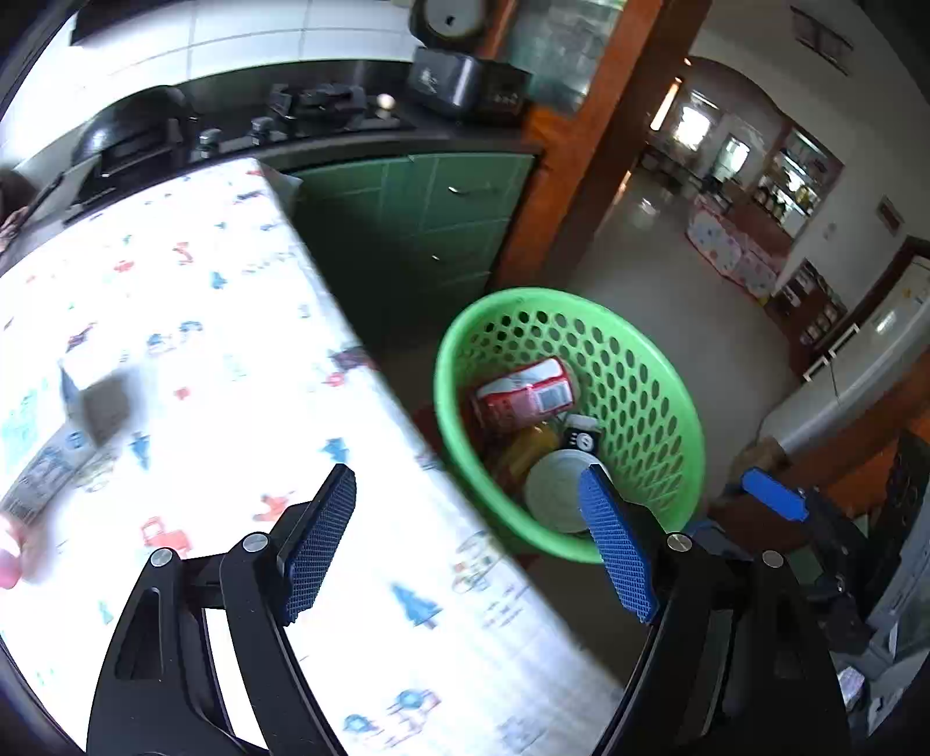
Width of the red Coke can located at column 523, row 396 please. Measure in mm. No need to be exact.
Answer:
62 millimetres
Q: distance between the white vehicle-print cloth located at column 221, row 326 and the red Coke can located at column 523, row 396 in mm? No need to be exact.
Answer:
295 millimetres
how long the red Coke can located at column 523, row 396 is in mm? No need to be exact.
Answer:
108 millimetres
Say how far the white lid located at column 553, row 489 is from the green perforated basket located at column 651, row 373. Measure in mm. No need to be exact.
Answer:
170 millimetres
